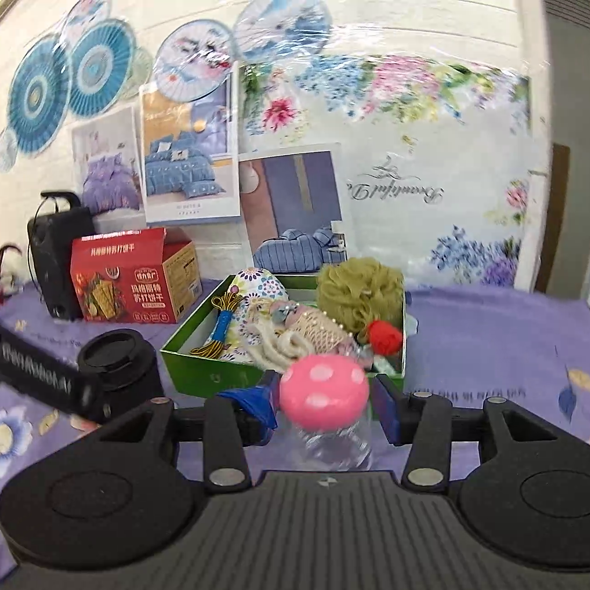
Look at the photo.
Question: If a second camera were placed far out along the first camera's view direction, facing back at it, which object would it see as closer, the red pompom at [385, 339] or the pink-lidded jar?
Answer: The red pompom.

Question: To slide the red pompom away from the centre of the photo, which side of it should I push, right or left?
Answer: Left.

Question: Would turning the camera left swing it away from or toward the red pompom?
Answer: Away from.

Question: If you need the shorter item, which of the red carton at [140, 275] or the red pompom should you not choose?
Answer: The red carton.

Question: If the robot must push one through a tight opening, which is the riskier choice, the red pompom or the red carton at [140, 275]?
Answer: The red carton.

